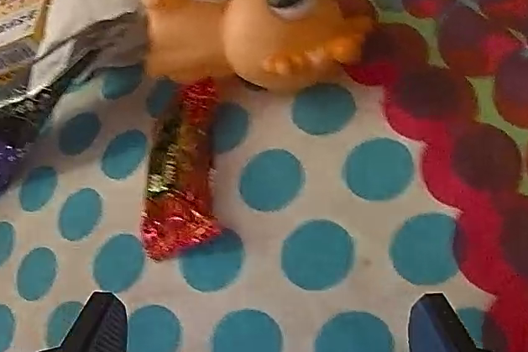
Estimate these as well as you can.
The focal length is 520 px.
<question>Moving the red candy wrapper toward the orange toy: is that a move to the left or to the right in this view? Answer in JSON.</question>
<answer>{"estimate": "right"}</answer>
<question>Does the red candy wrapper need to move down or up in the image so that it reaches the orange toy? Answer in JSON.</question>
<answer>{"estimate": "up"}</answer>
